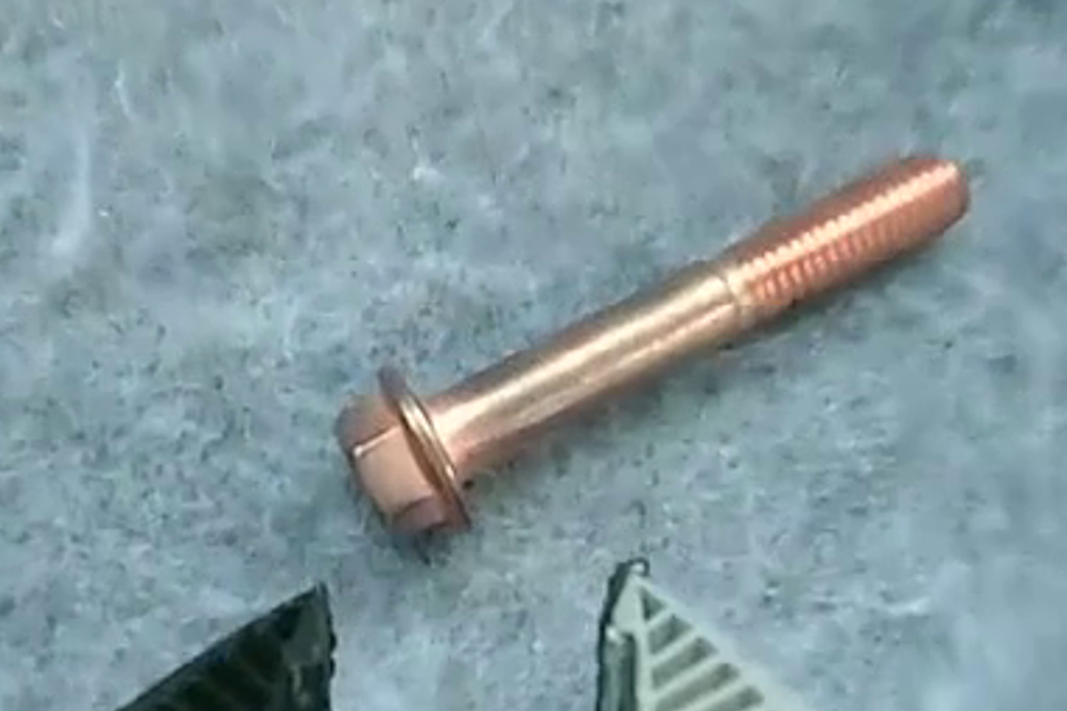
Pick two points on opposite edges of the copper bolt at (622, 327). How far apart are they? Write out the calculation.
Physical size ≈ 7.1 cm
Edge pixels: (359, 485), (901, 160)
Size in the image = sqrt((901 - 359)^2 + (485 - 160)^2) = 632 px
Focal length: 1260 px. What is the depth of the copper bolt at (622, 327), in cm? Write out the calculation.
Distance = focal length * physical size / size in the image = 1260 * 7.1 / 632 = 14.2 cm
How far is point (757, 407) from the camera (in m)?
0.146
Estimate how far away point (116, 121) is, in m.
0.145
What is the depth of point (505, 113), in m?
0.144
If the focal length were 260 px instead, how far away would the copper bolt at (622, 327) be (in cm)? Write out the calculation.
Distance = focal length * physical size / size in the image = 260 * 7.1 / 632 = 2.9 cm
